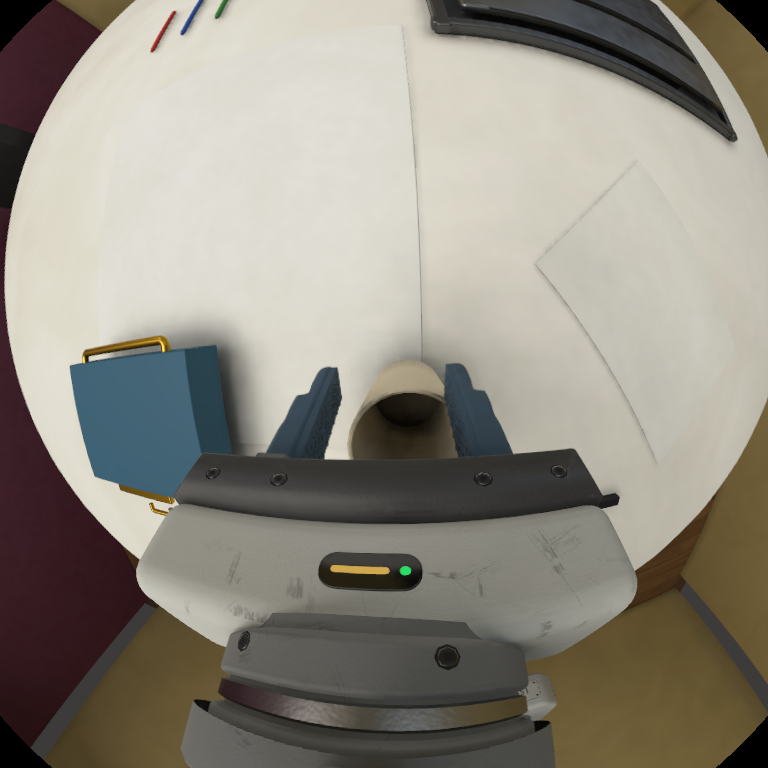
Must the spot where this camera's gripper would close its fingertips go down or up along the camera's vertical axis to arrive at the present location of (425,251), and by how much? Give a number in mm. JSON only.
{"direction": "up", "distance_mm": 130}

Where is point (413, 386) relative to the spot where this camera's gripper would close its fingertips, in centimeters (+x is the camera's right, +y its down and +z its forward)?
(1.2, 0.3, 0.6)

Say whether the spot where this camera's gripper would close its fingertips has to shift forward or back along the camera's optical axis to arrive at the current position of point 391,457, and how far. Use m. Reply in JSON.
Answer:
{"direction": "forward", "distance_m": 0.069}

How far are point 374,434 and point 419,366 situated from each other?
0.069 metres

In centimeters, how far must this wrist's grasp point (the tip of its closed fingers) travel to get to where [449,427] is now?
9.1

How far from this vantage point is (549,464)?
0.069 m

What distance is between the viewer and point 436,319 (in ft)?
0.969

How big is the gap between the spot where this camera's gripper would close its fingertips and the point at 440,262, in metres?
0.177

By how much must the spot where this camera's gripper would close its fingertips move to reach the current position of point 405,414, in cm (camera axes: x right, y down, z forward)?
(1.8, 3.2, 14.6)

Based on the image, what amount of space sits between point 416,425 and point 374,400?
15.3 centimetres

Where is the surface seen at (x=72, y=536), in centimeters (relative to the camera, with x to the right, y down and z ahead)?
(-177.9, 87.1, 92.6)

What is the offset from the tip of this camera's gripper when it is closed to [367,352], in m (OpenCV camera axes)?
(-0.021, -0.030, 0.139)

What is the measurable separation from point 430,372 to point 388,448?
0.235 feet

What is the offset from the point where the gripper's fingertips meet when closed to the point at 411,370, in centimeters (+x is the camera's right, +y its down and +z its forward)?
(1.6, -0.9, 6.4)

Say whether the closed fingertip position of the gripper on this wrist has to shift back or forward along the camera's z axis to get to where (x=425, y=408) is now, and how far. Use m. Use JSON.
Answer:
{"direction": "forward", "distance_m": 0.144}

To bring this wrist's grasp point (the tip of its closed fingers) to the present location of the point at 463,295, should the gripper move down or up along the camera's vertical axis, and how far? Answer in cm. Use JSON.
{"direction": "up", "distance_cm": 8.7}

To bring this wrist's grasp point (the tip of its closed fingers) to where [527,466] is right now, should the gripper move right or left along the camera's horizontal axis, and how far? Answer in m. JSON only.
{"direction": "right", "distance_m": 0.032}

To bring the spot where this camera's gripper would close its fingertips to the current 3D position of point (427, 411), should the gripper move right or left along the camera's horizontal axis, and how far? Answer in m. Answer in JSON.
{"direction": "right", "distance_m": 0.040}

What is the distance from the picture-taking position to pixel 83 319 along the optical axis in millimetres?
324

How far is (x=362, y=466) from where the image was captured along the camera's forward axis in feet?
0.247
